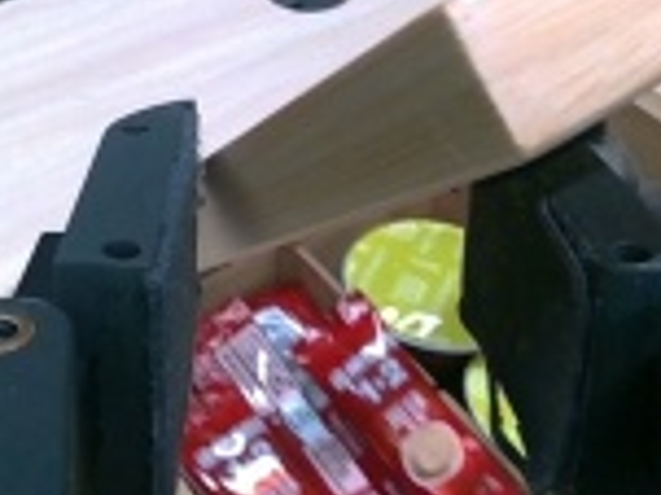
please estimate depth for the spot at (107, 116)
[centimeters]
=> Somewhere near 43.3 centimeters.
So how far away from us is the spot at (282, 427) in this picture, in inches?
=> Depth: 10.0 inches.
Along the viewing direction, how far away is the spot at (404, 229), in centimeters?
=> About 29.9 centimeters.
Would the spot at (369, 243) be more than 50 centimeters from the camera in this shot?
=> Nope.
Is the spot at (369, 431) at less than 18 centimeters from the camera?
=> Nope.
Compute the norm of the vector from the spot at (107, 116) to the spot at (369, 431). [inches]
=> Just about 9.4 inches.
